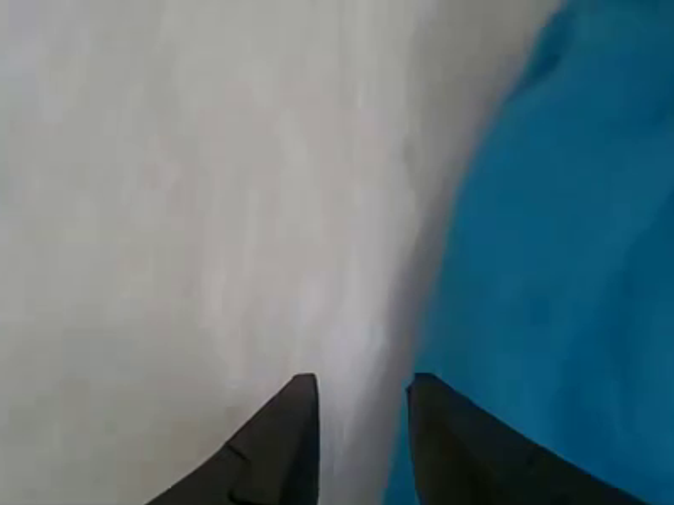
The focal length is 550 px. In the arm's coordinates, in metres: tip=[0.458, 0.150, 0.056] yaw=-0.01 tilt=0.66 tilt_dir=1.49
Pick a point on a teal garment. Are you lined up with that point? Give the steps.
Teal garment: pixel (635, 324)
Going straight down, the gripper lands at: (336, 424)
Error right in the picture ≈ 0.092 m
Error up in the picture ≈ 0.030 m
Picture right, in the arm's axes = (cos(yaw), sin(yaw)) = (cos(-0.01), sin(-0.01)) = (1.000, -0.010)
Picture up, in the arm's axes = (-sin(yaw), cos(yaw)) = (0.010, 1.000)
Move = error right × picture right + error up × picture up = 0.092 × (1.000, -0.010) + 0.030 × (0.010, 1.000) = (0.092, 0.029) m
Goal = tip + move = (0.458, 0.150) + (0.092, 0.029) = (0.550, 0.179) m
Distance to move = √(0.092² + 0.029²) = 0.096 m
Lined up (within 0.02 m)? 0.096 ≥ 0.02, so no
